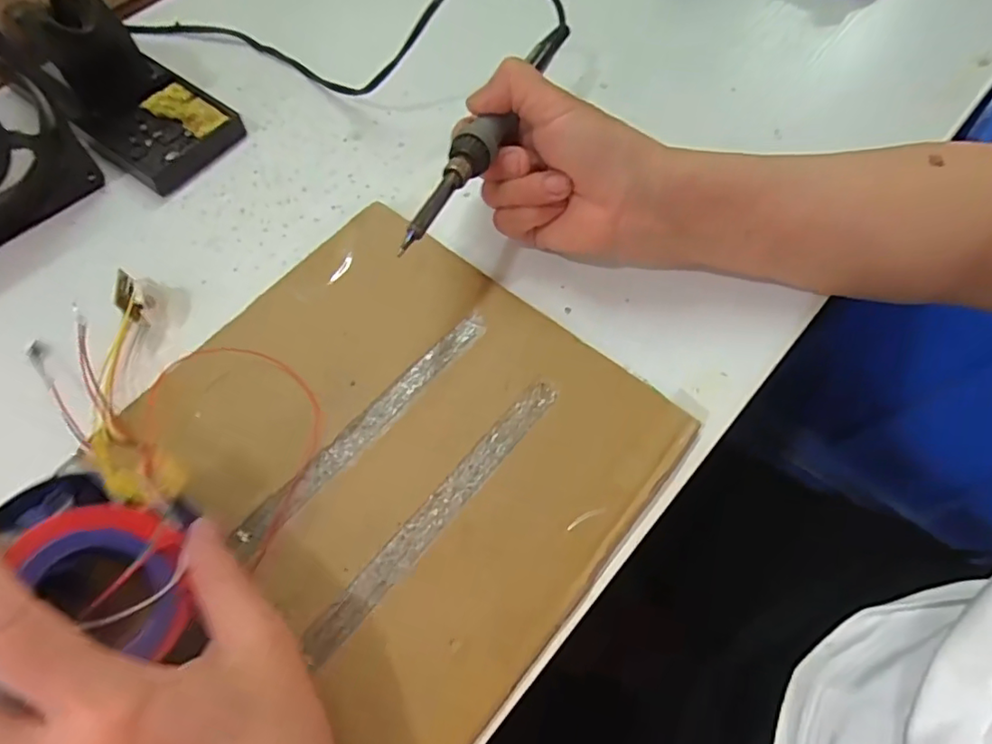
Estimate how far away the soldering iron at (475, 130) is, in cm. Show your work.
Opposite edges: (563, 23), (401, 252)
Real size across the view ≈ 14.7 cm
Size in the image = √((563 - 401)² + (252 - 23)²) = 281 px
Focal length ≈ 570 px
Depth = focal length · real size / size in the image = 570 · 14.7 / 281 = 29.8 cm
